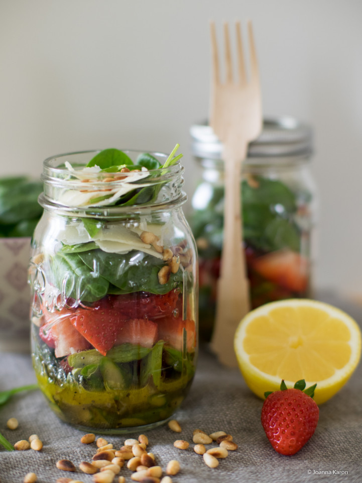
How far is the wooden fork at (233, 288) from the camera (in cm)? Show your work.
Edge pixels: (235, 23), (235, 364)
True size ~ 16.5 cm
Size in pixels = 364 - 23 = 341 px
Focal length ~ 960 px
Distance = focal length * true size / size in pixels = 960 * 16.5 / 341 = 46.5 cm
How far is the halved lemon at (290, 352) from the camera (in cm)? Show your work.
Edge pixels: (234, 348), (361, 348)
True size ~ 5.7 cm
Size in pixels = 361 - 234 = 127 px
Distance = focal length * true size / size in pixels = 960 * 5.7 / 127 = 43.1 cm
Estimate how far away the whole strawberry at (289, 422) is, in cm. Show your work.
Edge pixels: (283, 379), (283, 454)
True size ~ 3.0 cm
Size in pixels = 454 - 379 = 75 px
Distance = focal length * true size / size in pixels = 960 * 3.0 / 75 = 38.4 cm
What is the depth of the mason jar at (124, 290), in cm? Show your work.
Edge pixels: (114, 149), (114, 432)
True size ~ 11.5 cm
Size in pixels = 432 - 149 = 283 px
Distance = focal length * true size / size in pixels = 960 * 11.5 / 283 = 39.0 cm
